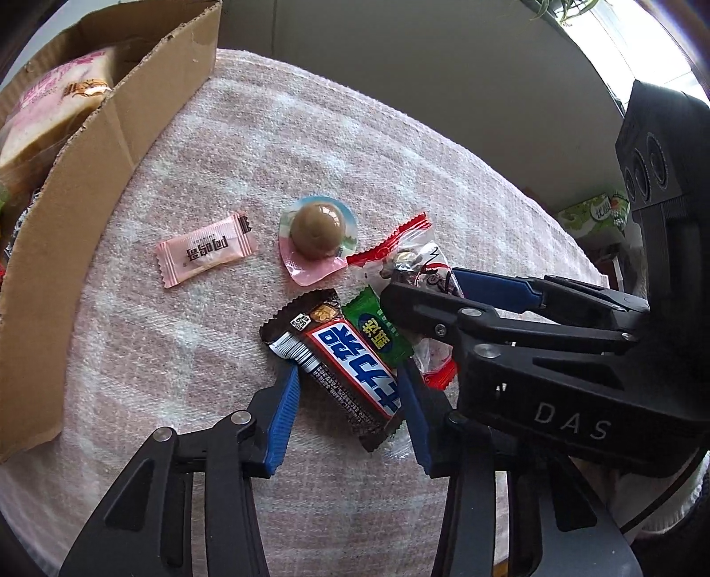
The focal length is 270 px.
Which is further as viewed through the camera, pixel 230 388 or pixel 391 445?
pixel 391 445

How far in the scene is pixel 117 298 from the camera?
0.10 meters

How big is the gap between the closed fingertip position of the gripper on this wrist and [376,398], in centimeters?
2.4

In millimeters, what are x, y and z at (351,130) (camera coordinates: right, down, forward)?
(1, -110, 160)

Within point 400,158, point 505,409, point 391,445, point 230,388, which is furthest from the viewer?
point 400,158

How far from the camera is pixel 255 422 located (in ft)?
0.25

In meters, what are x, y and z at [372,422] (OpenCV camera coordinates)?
(0.010, 0.058, 0.113)

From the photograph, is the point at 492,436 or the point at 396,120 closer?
the point at 492,436

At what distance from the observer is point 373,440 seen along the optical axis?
0.12 m

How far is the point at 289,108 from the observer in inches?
5.65

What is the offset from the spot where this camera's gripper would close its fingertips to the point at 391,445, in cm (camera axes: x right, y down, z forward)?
(2.3, 5.0, 0.4)

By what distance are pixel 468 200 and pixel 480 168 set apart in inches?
1.97

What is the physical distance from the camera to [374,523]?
0.12 metres

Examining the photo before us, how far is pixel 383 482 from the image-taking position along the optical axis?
0.420ft

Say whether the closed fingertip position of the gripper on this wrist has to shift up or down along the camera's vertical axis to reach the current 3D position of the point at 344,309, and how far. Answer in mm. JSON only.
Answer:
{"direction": "up", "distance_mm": 28}

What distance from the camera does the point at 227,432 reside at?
2.70 inches

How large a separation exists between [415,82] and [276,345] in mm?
622

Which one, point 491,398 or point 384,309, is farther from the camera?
point 384,309

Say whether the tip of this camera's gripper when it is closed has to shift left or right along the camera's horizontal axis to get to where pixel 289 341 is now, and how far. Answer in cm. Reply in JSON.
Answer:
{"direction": "left", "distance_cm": 2.7}

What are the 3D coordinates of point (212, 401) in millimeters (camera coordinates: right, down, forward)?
(-63, 49, 107)

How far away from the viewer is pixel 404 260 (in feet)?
0.43

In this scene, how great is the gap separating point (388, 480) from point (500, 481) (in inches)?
4.64

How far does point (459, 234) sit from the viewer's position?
0.18m

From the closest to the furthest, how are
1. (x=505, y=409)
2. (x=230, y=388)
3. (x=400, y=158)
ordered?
(x=505, y=409) → (x=230, y=388) → (x=400, y=158)

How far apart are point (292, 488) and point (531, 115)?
0.77 metres

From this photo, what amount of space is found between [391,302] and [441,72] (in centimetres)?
58.5

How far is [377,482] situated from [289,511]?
52 millimetres
